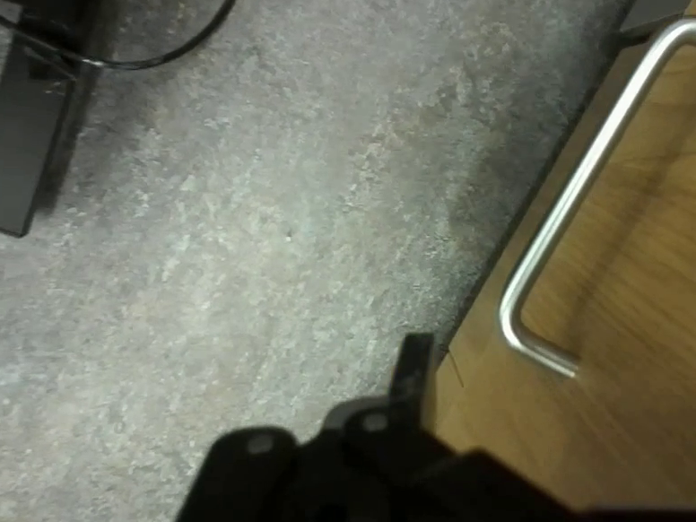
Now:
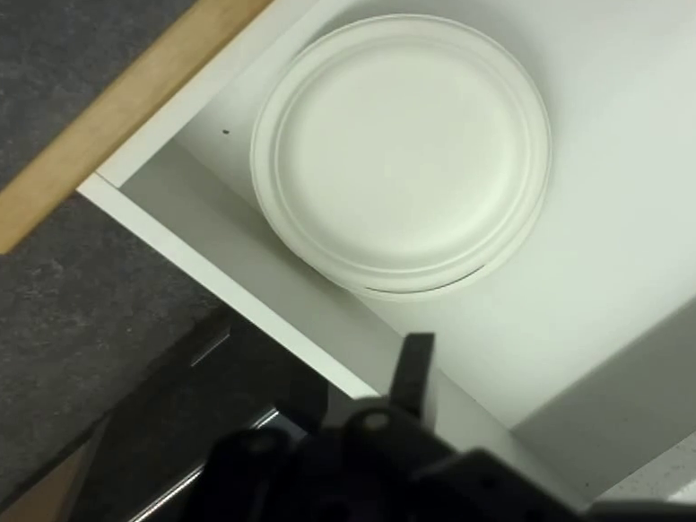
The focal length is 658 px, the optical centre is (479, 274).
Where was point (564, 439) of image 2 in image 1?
out of view
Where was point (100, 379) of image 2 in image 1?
out of view
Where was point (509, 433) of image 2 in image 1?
out of view
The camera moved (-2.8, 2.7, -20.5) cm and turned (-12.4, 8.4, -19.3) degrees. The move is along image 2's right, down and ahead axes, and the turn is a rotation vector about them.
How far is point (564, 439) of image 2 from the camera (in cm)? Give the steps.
Match in image 1: out of view, so can't triangulate
Depth: about 54.6 cm
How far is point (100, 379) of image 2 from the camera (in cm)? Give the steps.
Match in image 1: out of view, so can't triangulate
Depth: about 128.1 cm
